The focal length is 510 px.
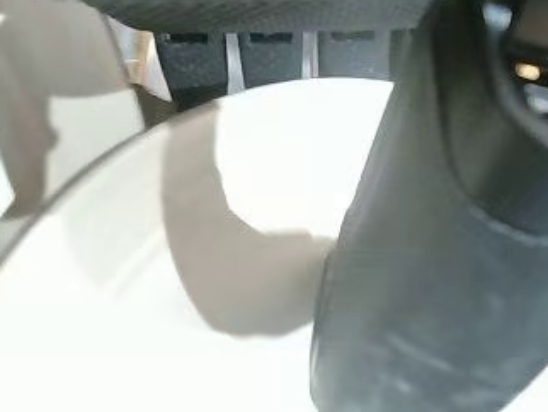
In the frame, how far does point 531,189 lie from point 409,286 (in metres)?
0.023

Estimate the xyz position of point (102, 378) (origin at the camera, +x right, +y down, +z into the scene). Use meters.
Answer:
(-0.036, 0.037, 0.117)

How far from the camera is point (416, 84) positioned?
5.7 cm

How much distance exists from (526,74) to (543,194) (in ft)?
0.042

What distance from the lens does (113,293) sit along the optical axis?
0.122 m

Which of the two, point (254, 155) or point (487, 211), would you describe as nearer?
point (487, 211)

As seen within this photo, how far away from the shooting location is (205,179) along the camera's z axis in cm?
12.3

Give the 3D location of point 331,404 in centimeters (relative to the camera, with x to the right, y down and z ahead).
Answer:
(1.1, 3.7, 9.7)

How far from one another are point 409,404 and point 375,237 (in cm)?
3.2

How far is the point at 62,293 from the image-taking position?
0.120 metres

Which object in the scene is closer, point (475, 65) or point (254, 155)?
point (475, 65)

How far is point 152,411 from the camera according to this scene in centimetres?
11.8

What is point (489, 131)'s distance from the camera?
0.157 feet

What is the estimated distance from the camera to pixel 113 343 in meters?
0.120

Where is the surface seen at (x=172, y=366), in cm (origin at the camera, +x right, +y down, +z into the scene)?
(-2.2, 3.6, 12.0)

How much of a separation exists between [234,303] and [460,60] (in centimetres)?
8.8

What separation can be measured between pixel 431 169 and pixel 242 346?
0.264ft

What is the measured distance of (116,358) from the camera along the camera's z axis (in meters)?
0.119

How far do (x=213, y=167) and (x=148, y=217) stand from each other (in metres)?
0.018

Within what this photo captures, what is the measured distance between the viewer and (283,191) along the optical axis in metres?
0.129
